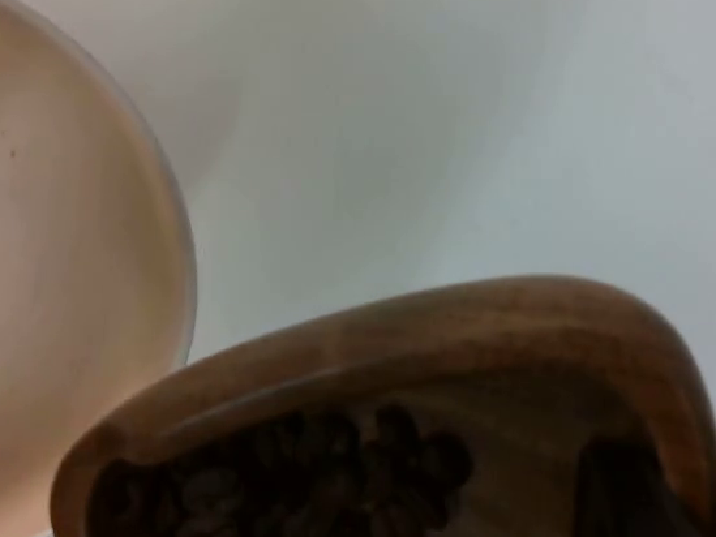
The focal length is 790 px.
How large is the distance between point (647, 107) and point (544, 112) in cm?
5.5

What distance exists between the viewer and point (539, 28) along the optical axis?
377 millimetres

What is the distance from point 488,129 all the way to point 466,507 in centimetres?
27.0

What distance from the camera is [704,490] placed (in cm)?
10.7

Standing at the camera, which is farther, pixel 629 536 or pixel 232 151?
pixel 232 151

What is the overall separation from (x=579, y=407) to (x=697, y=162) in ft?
1.065

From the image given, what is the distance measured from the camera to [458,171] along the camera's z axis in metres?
0.364

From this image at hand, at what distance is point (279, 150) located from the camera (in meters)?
0.343

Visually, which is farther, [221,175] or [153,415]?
[221,175]

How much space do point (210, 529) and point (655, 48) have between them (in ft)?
1.161

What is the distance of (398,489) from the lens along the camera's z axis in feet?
0.395

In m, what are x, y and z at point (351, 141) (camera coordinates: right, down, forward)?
(-0.003, -0.056, 0.351)

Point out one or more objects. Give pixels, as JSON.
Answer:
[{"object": "bowl", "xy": [52, 288]}, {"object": "cup", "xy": [468, 381]}]

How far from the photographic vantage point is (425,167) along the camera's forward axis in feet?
1.181

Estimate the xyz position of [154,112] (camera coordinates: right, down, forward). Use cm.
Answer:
(-8.4, -6.4, 33.0)

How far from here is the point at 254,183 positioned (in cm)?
34.0

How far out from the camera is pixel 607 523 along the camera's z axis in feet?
0.314

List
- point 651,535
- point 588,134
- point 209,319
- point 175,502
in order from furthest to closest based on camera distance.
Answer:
point 588,134 → point 209,319 → point 175,502 → point 651,535
